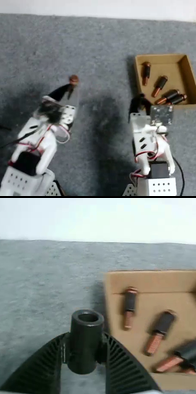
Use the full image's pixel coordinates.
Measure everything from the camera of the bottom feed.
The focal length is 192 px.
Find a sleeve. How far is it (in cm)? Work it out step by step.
Location: (86, 336)
Edges: (76, 373), (92, 310)
Span in the image = √((92 − 76)² + (373 − 310)²) = 65 px
Actual span ≈ 4.0 cm
Distance from the camera = focal length × actual span ÷ span in the image = 192 × 4.0 ÷ 65 = 11.8 cm
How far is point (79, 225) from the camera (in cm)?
41.5
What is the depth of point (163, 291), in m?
0.299
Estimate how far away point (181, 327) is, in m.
0.249
